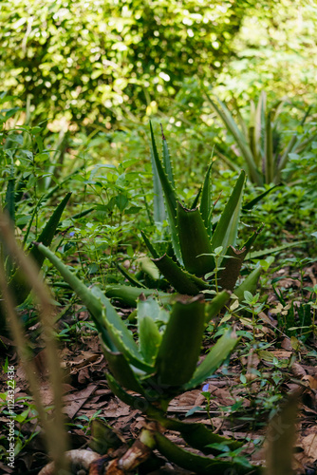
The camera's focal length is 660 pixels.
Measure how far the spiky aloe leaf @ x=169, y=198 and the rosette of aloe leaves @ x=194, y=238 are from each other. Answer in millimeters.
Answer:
225 mm.
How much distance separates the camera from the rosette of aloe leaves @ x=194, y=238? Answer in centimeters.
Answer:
197.4 cm.
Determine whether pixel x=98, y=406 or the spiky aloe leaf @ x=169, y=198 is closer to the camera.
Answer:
Pixel x=98, y=406.
